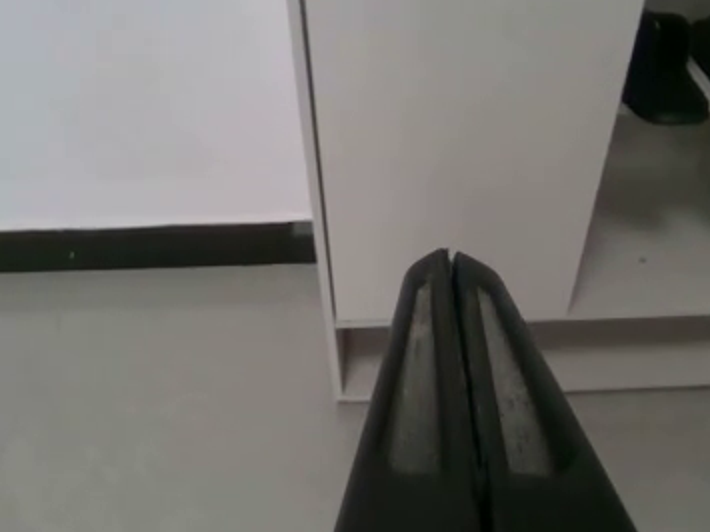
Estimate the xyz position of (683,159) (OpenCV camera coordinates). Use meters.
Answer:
(0.506, -0.165, 0.989)

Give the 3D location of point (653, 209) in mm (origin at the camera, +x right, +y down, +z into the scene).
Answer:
(429, -82, 923)

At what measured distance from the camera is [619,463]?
0.81 metres

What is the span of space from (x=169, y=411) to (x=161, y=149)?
37.7 cm

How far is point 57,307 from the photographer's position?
1056 millimetres

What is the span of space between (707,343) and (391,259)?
1.678ft

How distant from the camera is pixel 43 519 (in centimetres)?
79.6

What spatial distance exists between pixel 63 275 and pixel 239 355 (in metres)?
0.35

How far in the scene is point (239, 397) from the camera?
35.92 inches

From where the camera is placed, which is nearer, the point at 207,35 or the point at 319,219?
the point at 319,219

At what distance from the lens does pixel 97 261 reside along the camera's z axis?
1.10m

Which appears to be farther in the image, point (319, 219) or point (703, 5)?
point (703, 5)

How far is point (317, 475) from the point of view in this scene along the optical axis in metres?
0.82

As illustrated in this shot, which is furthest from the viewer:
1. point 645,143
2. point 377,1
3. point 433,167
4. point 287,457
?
point 645,143

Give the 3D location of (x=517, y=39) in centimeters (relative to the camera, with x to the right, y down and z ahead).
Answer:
(13.8, -19.2, 55.8)

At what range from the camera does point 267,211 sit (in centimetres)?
104.8

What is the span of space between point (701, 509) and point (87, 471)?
76.6 centimetres

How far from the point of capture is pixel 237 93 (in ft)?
3.05

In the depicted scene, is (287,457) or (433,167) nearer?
(433,167)

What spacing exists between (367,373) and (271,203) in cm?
32.1

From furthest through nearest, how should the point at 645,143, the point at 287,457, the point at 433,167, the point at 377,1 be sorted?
the point at 645,143 > the point at 287,457 > the point at 433,167 > the point at 377,1

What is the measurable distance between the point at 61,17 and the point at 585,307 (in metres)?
0.75

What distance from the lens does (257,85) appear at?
36.21 inches
